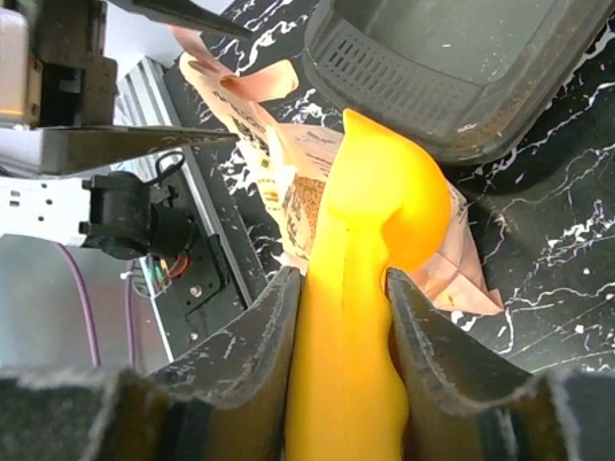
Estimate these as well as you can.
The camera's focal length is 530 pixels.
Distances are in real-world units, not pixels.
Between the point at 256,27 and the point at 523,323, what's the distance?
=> around 50.8cm
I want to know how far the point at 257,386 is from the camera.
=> around 7.3cm
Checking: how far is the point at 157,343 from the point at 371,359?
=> around 62.9cm
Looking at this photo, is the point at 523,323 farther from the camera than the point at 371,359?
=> yes
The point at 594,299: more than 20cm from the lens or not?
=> yes
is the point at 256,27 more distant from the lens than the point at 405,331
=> yes
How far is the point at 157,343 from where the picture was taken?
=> around 68.8cm
